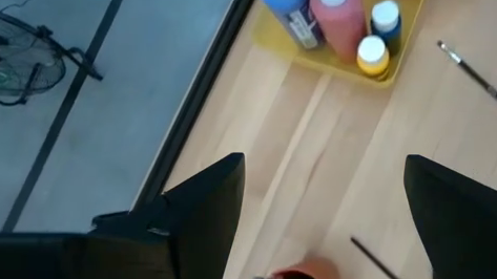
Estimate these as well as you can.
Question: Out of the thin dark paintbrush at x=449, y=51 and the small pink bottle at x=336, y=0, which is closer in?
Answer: the small pink bottle

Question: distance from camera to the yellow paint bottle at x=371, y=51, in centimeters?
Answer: 34.6 cm

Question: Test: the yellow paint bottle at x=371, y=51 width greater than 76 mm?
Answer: no

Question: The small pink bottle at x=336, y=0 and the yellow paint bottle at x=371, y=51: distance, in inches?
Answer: 2.7 in

